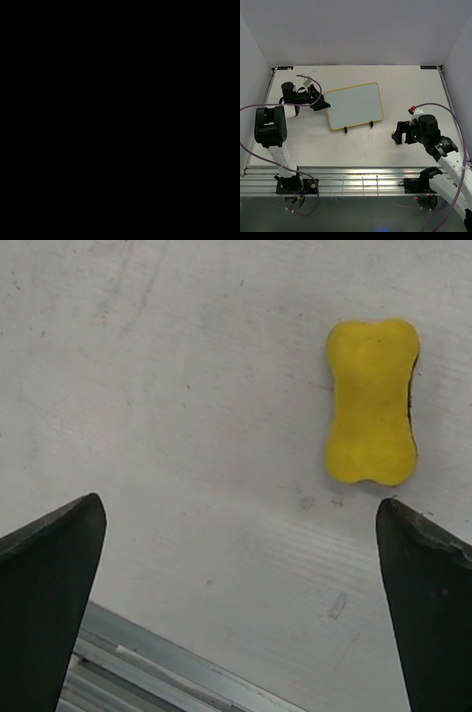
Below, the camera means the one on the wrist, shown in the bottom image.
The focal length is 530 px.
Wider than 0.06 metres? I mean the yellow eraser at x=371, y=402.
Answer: No.
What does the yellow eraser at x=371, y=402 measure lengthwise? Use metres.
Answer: Approximately 0.069 metres.
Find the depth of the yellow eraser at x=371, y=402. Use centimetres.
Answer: Estimated at 22.9 centimetres.
